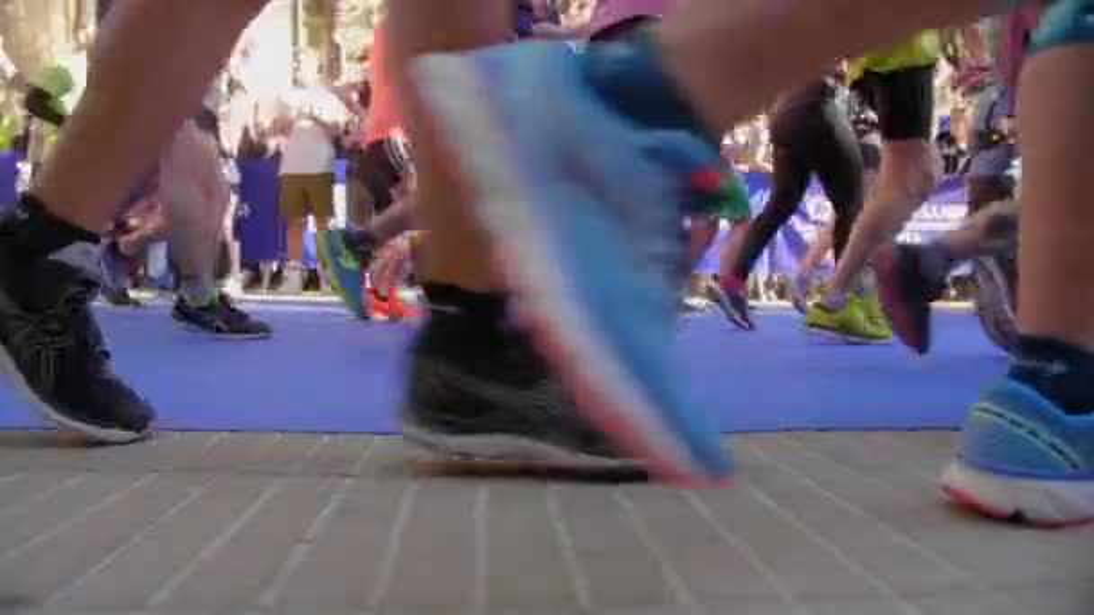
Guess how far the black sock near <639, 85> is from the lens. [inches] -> The black sock near <639, 85> lies at roughly 46.7 in from the camera.
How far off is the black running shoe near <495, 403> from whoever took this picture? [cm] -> From where the picture was taken, the black running shoe near <495, 403> is about 163.2 cm away.
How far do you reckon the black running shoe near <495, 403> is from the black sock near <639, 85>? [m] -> distance from the black running shoe near <495, 403> to the black sock near <639, 85> is roughly 0.517 m
